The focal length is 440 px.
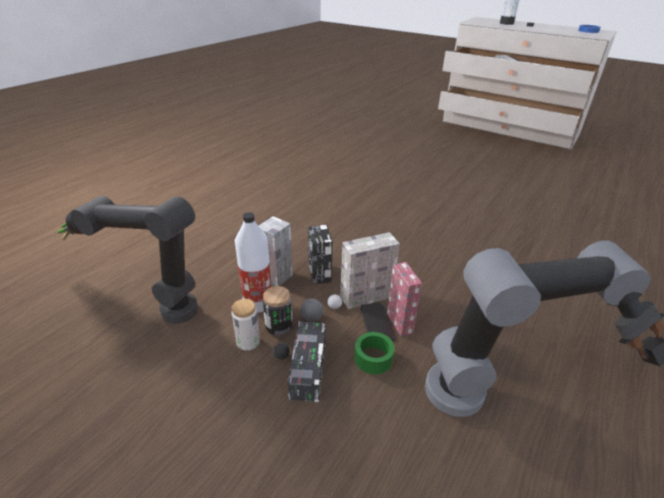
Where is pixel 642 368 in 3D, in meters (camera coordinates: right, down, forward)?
(0.823, 0.315, 1.153)

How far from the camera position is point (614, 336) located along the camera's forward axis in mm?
1244

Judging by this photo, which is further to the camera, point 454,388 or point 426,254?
point 426,254

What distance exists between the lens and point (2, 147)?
88.16 inches

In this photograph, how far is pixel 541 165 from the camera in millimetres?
2177

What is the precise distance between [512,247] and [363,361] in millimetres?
809

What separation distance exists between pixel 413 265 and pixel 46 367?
111.2 centimetres

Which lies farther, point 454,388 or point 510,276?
point 454,388

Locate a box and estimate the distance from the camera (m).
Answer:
(307, 362), 1.065 m

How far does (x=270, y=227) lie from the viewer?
130.3 cm

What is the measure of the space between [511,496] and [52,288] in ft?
4.540

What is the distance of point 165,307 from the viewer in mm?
1257

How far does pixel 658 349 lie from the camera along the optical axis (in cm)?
106.2

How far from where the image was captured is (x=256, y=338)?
1164 mm

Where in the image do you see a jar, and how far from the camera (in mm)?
(246, 324), 1114 mm

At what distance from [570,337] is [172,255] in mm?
1119

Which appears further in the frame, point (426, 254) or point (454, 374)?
point (426, 254)

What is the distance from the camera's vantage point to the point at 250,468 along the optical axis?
3.012 ft

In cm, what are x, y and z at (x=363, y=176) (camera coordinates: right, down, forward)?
(15.0, -34.1, 204.4)
